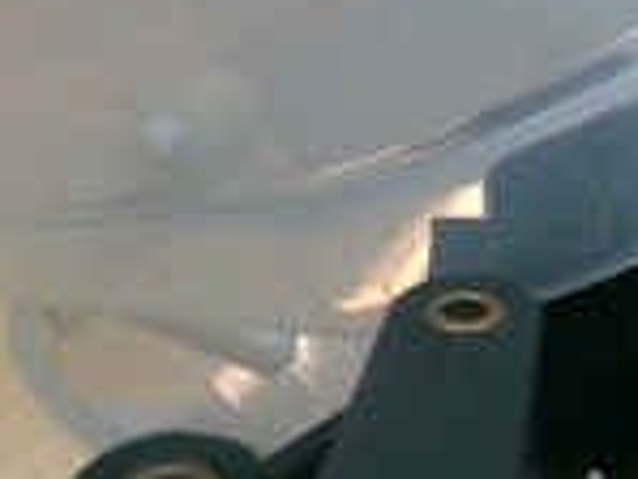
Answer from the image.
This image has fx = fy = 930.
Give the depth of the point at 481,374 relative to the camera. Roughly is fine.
About 3 in
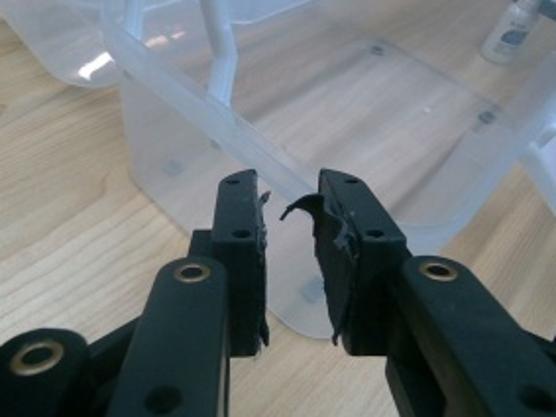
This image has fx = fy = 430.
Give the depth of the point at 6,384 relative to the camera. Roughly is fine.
About 2 in
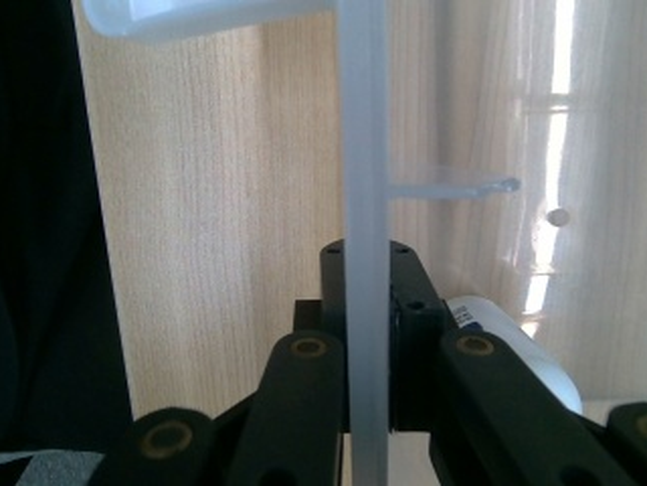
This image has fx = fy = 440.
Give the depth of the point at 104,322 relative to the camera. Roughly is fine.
About 9 in
